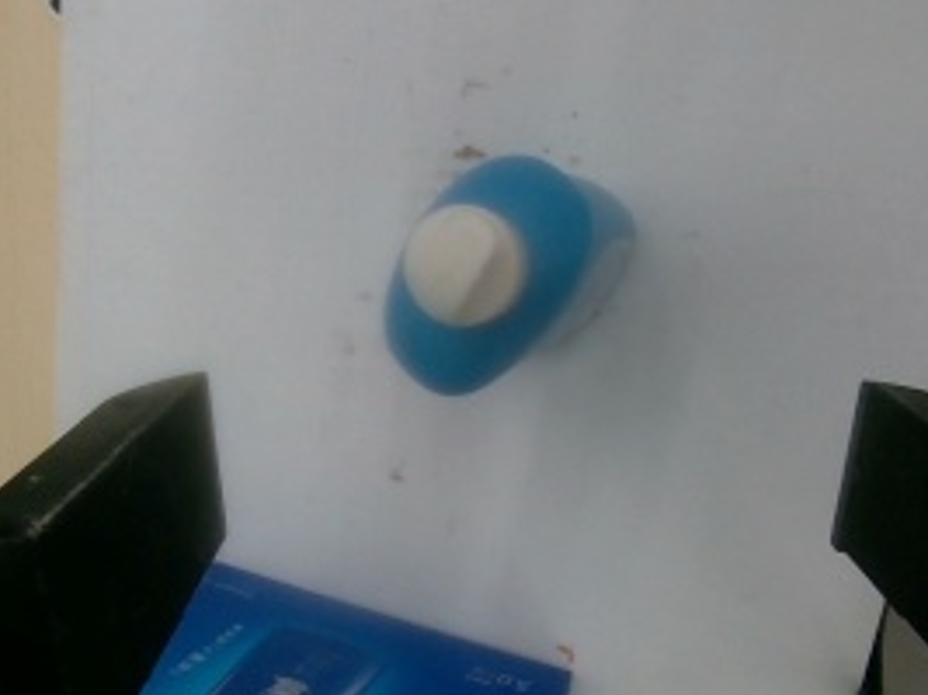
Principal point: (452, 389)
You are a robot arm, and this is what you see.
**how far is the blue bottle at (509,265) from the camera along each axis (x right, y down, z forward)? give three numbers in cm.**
[1.5, -3.3, 20.2]

